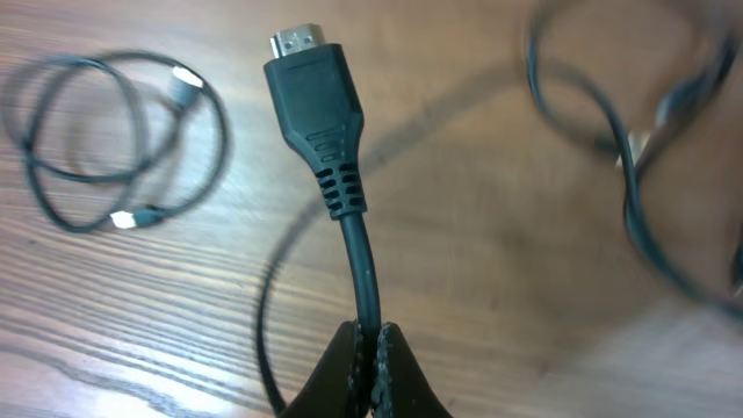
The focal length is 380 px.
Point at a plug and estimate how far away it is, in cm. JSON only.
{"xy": [308, 74], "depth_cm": 9.4}
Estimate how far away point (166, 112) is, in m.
0.311
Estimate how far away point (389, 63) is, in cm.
30.1
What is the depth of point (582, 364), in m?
0.274
